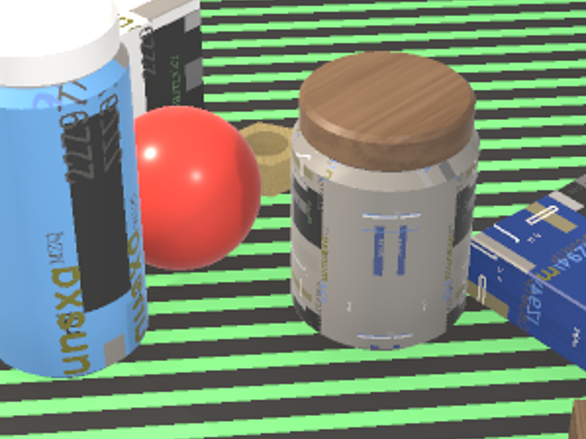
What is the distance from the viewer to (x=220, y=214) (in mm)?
567

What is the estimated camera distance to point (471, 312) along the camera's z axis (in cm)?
58.1

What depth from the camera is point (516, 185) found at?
2.148ft

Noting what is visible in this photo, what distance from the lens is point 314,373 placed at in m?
0.55

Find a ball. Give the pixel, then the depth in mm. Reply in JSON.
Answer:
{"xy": [193, 187], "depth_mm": 560}

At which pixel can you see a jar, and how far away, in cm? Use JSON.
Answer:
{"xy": [383, 198], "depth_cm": 51.3}

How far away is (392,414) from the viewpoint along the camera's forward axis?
533 millimetres

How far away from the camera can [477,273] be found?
57.9 cm
